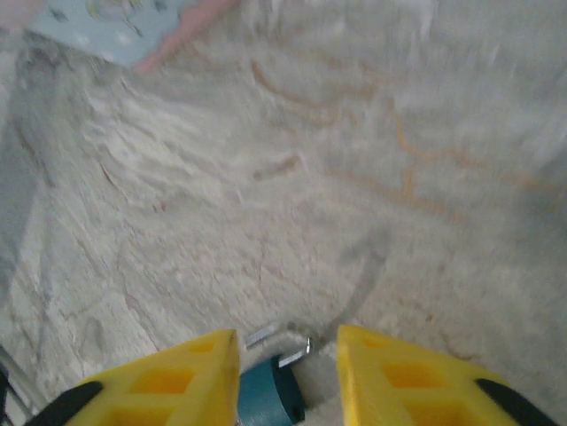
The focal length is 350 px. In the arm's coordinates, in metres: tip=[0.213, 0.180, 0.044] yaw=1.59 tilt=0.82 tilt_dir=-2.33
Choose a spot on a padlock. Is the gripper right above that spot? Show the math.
Padlock: at (264, 396)
Spot straight below the gripper: (345, 322)
Error right in the picture ~ -0.028 m
Error up in the picture ~ -0.026 m
Picture right, in the arm's axes = (cos(yaw), sin(yaw)) = (cos(1.59), sin(1.59)) = (-0.019, 1.000)
Picture up, in the arm's axes = (-sin(yaw), cos(yaw)) = (-1.000, -0.019)
Move = error right * picture right + error up * picture up = -0.028 * (-0.019, 1.000) + (-0.026) * (-1.000, -0.019) = (0.027, -0.028) m
Target = tip + move = (0.213, 0.180) + (0.027, -0.028) = (0.240, 0.152) m
Length of the move = sqrt(0.027**2 + (-0.028)**2) = 0.039 m
Lined up (within 0.02 m)? 0.039 >= 0.02, so no
